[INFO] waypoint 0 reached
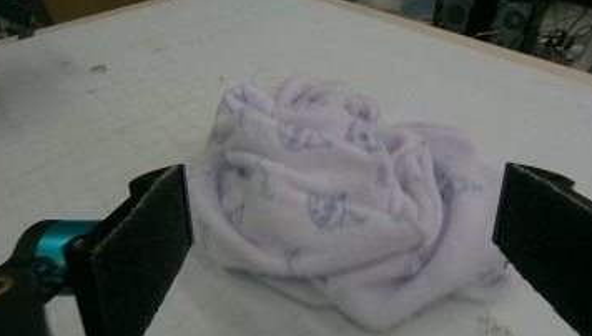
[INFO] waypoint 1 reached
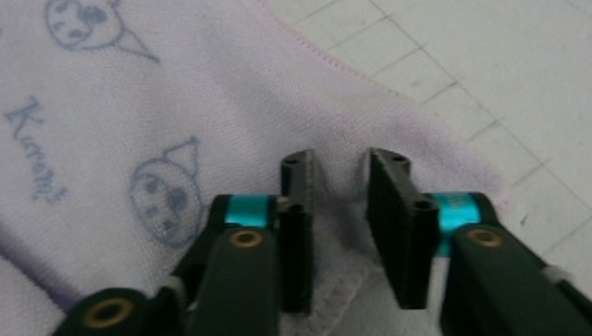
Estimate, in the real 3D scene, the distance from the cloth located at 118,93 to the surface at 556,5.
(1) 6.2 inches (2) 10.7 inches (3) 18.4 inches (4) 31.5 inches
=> 1
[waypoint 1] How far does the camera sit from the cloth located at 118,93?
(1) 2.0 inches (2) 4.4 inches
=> 2
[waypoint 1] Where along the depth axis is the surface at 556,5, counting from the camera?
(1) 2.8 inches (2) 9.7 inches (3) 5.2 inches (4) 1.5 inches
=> 3
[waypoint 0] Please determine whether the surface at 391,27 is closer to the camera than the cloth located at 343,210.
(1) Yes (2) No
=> 2
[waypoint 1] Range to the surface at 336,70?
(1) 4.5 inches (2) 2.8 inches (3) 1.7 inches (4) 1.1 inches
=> 1
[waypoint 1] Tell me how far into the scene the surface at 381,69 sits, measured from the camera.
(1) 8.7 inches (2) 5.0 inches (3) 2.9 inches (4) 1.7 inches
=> 2
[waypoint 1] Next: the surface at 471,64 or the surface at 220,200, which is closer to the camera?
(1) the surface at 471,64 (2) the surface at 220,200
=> 2
